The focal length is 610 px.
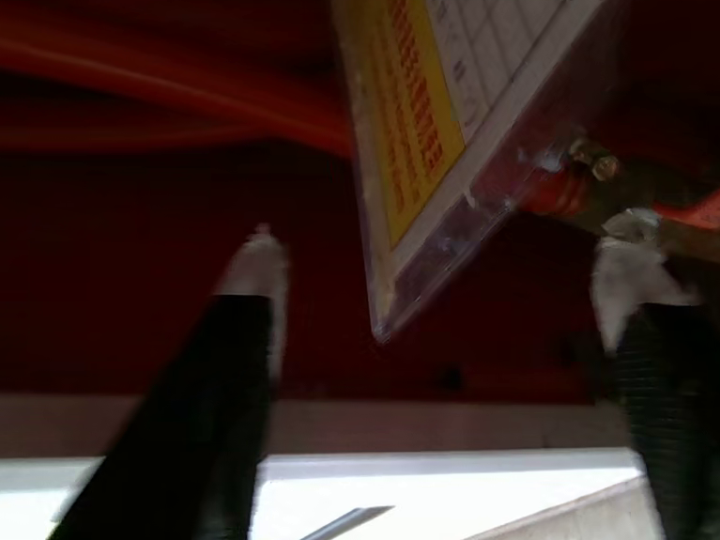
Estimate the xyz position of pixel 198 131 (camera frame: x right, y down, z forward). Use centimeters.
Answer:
(-6.3, -5.4, 24.4)

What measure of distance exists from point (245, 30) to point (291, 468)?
0.502 ft

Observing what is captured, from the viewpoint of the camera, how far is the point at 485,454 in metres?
0.234

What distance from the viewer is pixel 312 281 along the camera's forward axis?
0.871 ft

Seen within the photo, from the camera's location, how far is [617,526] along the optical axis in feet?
5.048

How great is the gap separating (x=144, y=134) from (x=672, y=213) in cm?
19.9

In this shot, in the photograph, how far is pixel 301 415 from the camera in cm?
21.1

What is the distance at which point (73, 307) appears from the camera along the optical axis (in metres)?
0.224

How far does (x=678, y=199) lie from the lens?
210 millimetres

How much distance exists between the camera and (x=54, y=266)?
0.231 meters

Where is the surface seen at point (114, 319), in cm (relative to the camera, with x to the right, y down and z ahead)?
(-8.9, 1.8, 22.6)

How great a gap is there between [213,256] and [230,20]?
0.302 ft

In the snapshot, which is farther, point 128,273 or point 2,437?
point 128,273

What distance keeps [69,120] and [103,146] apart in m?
0.015

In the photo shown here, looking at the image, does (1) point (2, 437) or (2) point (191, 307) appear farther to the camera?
(2) point (191, 307)

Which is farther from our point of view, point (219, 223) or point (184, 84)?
point (219, 223)

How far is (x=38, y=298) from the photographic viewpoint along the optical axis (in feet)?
0.729

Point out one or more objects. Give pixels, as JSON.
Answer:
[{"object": "card", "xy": [438, 82]}]
